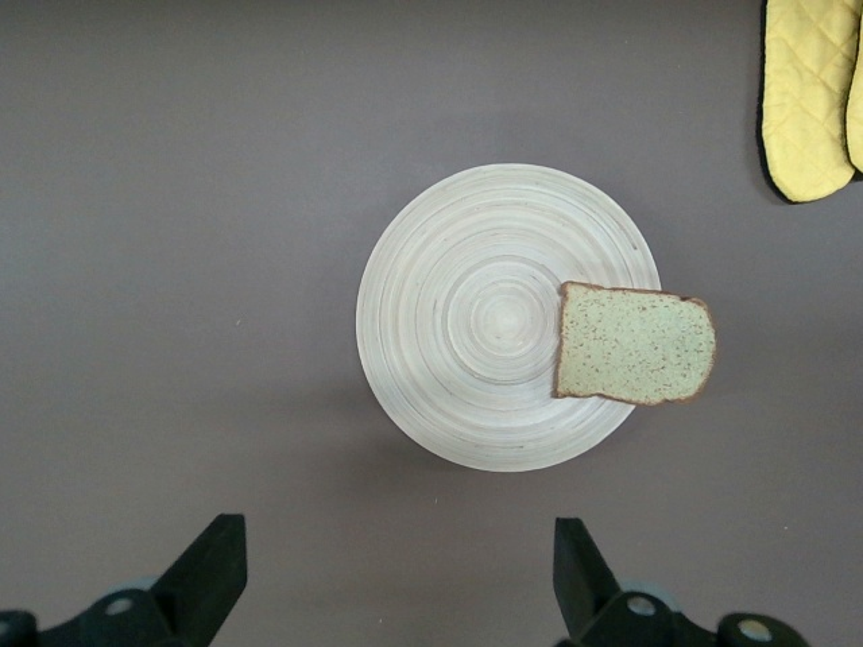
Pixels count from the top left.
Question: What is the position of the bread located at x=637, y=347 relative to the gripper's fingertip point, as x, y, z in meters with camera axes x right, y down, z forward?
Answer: (0.201, -0.045, 0.330)

